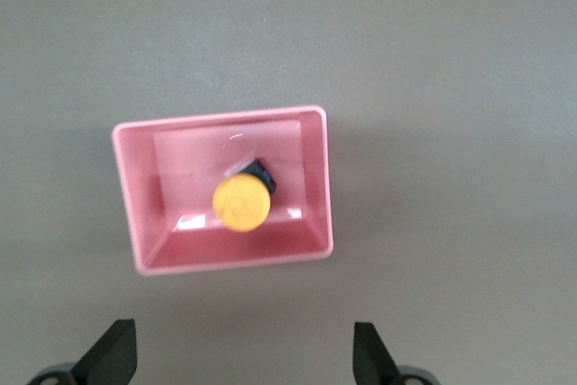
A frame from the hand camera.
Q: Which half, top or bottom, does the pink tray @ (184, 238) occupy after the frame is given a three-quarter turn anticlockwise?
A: Top.
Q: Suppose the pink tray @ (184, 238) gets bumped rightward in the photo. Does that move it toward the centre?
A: Yes.
